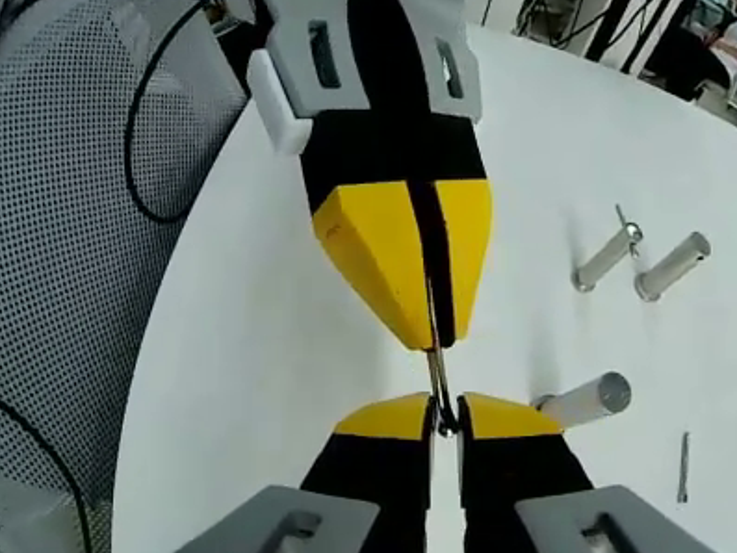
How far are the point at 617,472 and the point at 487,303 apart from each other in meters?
0.137

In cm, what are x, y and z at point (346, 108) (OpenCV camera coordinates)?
(-0.7, -4.4, 9.8)

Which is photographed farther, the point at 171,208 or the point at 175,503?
the point at 171,208

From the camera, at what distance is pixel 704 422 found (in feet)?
0.630

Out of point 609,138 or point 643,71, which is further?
point 643,71

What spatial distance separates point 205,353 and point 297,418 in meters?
0.060

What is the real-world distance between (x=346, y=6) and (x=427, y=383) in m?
0.178

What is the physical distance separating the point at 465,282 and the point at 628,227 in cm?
14.8

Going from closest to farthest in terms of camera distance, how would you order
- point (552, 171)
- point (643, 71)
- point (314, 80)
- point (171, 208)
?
point (314, 80), point (171, 208), point (552, 171), point (643, 71)

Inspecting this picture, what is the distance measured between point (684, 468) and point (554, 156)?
0.274 m

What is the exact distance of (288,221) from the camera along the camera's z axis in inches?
9.56

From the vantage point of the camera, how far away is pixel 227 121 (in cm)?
29.3

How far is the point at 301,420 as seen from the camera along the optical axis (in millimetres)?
189

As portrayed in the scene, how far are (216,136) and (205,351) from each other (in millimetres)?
176

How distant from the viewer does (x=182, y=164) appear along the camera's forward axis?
26.0 cm

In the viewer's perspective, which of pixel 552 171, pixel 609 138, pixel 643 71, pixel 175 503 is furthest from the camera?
pixel 643 71

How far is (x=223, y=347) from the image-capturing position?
202 mm

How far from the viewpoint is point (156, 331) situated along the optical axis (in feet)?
0.656

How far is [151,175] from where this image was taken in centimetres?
23.5

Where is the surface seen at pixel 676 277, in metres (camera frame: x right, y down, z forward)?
(0.208, 0.008, 0.210)

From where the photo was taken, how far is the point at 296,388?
0.196 meters

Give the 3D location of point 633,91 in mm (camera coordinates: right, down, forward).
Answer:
(348, -238, 391)

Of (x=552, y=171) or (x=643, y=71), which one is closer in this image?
(x=552, y=171)
